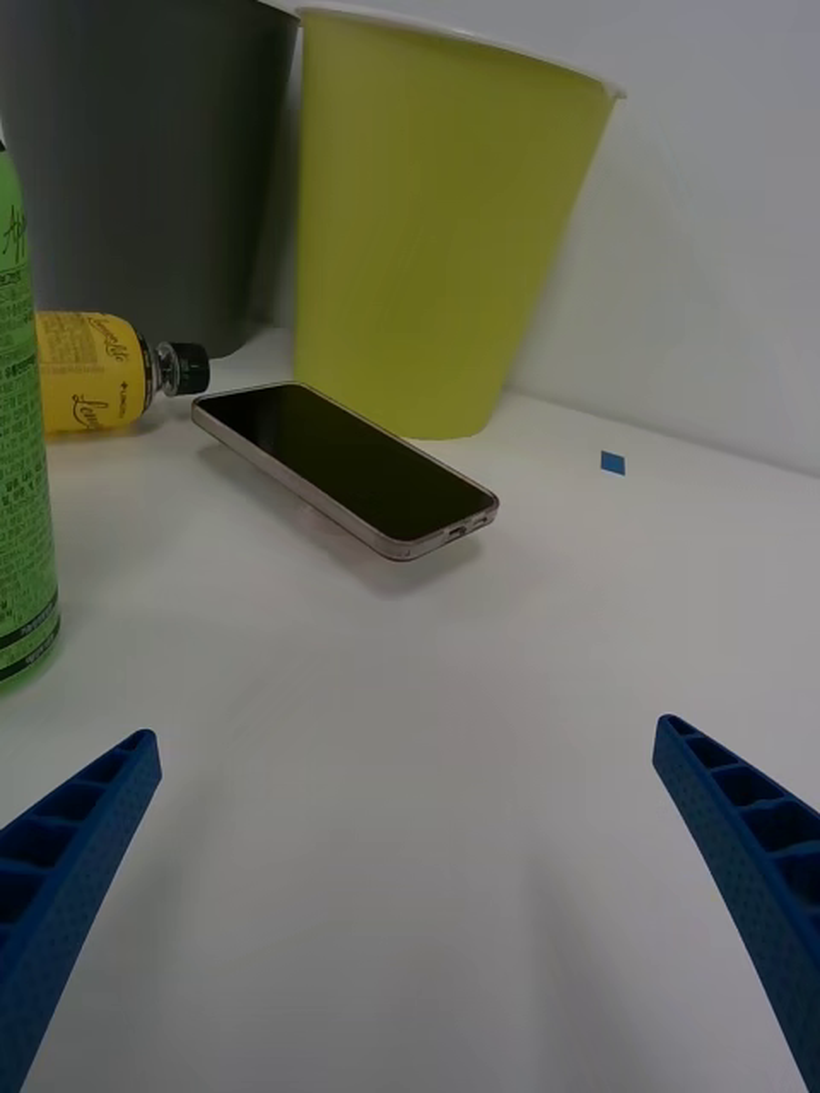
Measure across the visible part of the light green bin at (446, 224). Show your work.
Real size: about 17.2 cm
Edges: (299, 194), (548, 272)
Size in pixels = sqrt((548 - 299)^2 + (272 - 194)^2) = 261 px
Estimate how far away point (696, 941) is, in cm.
20.2
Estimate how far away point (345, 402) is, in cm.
47.0
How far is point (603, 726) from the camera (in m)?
0.27
